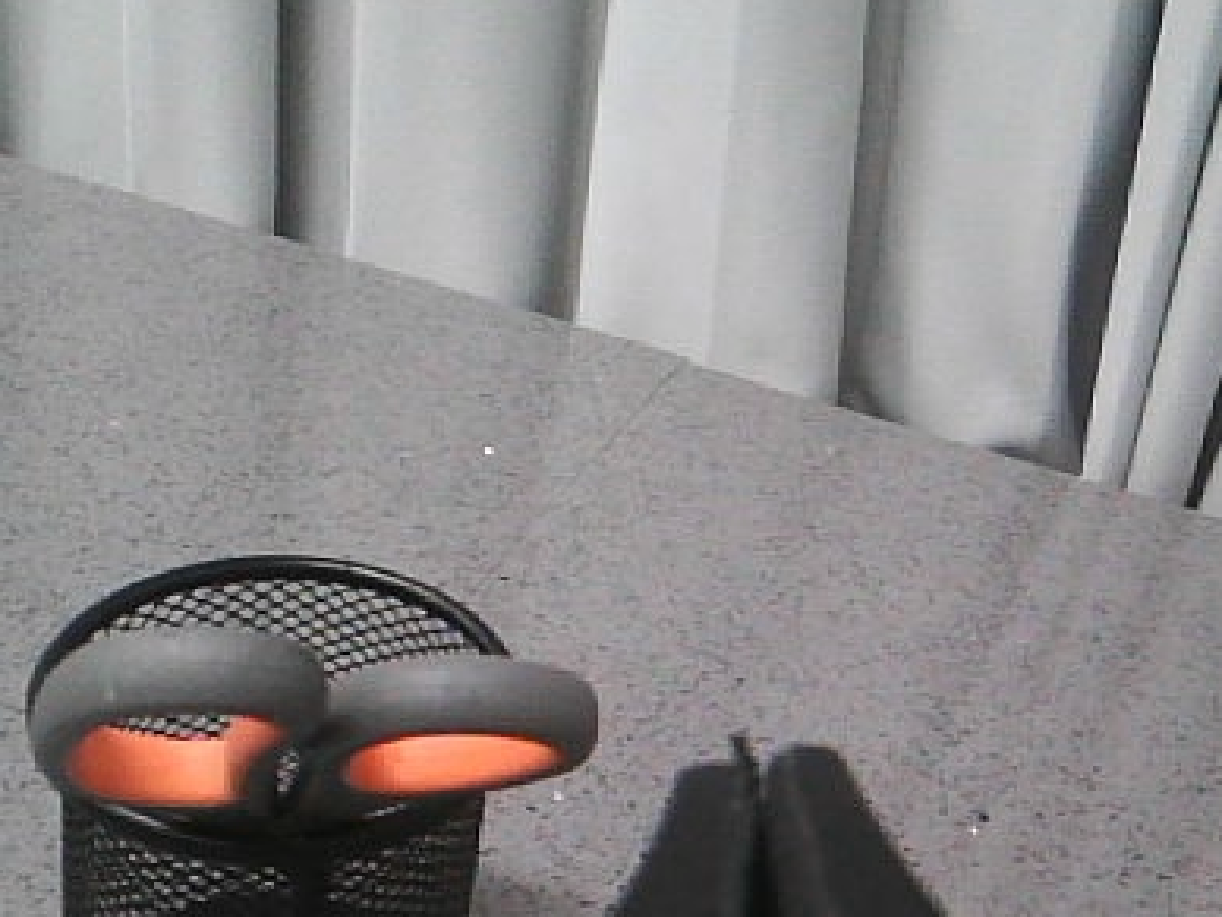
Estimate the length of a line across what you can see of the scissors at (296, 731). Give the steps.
Actual span ≈ 8.8 cm
Opposite edges: (29, 716), (589, 749)
Span in the image = √((589 - 29)² + (749 - 716)²) = 561 px
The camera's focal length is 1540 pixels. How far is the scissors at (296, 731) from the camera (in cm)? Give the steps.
Distance = focal length × actual span / span in the image = 1540 × 8.8 / 561 = 24.2 cm
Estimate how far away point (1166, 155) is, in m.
0.625
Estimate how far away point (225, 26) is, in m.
0.713
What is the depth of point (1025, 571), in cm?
59.2
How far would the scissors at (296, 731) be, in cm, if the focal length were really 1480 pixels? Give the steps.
Distance = focal length × actual span / span in the image = 1480 × 8.8 / 561 = 23.2 cm
